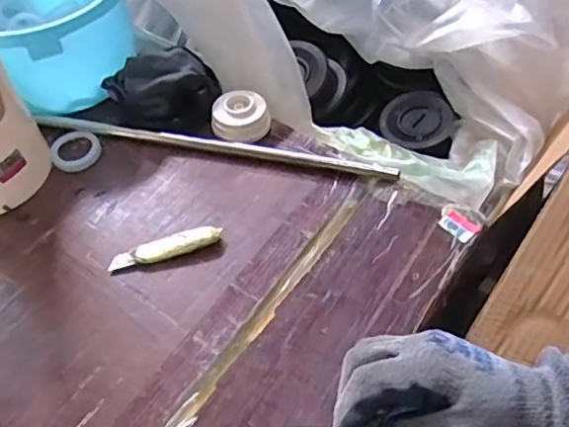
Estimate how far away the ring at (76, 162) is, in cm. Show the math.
Opposite edges: (50, 151), (101, 151)
Real span ≈ 6.0 cm
Span in the image = 101 − 50 = 51 px
Focal length ≈ 570 px
Depth = focal length × real span ÷ span in the image = 570 × 6.0 ÷ 51 = 67.1 cm
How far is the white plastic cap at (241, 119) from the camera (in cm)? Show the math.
Opposite edges: (211, 119), (271, 118)
Real span ≈ 7.0 cm
Span in the image = √((271 − 211)² + (119 − 118)²) = 60 px
Depth = focal length × real span ÷ span in the image = 570 × 7.0 ÷ 60 = 66.5 cm
